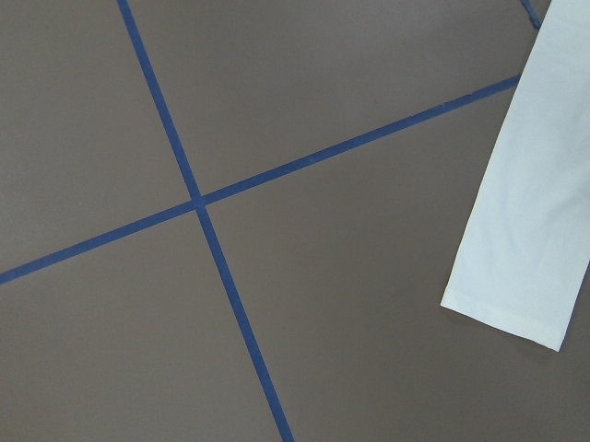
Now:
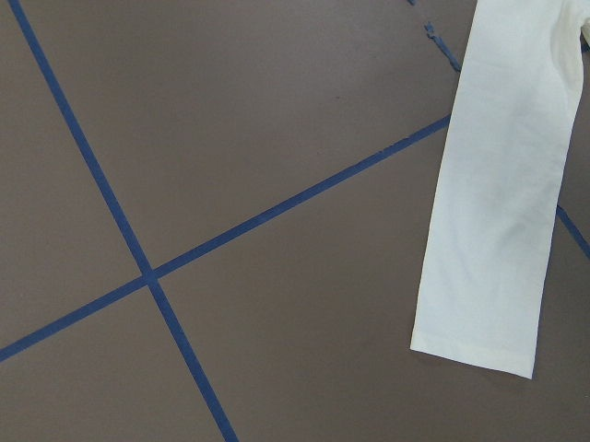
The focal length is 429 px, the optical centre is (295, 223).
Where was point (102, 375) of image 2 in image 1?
[147, 286]
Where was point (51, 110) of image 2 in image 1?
[119, 30]
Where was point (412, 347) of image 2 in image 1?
[443, 304]
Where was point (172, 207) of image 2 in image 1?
[226, 138]
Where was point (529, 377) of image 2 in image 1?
[557, 349]
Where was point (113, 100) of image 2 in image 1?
[179, 25]
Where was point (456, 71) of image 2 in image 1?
[535, 28]
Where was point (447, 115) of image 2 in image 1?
[517, 74]
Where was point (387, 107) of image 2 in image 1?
[455, 59]
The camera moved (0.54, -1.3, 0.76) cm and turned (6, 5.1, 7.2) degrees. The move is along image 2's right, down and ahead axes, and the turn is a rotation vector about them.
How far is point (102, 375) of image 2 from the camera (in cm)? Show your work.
Match in image 1: (147, 286)
Lens distortion: small
Corrected for the turn = (147, 286) rotated by (-6, -5.1, -7.2) degrees = (111, 358)
Shift in y = 358 - 375 = -17 px
Pixels from centre = 358 - 223 = 135 px
Depth = (focal length · move down - pixels from centre · move ahead) / shift = (429 · (-1.3) - 135 · 0.76) / (-17) = (-557.7 - 102.6) / (-17) = -660.3 / (-17) = 38.8 cm
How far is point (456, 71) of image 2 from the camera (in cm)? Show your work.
Match in image 1: (535, 28)
Lens distortion: small
Corrected for the turn = (535, 28) rotated by (-6, -5.1, -7.2) degrees = (457, 63)
Shift in y = 63 - 71 = -8 px, too small to triangulate
Depth ≈ 49.1 cm
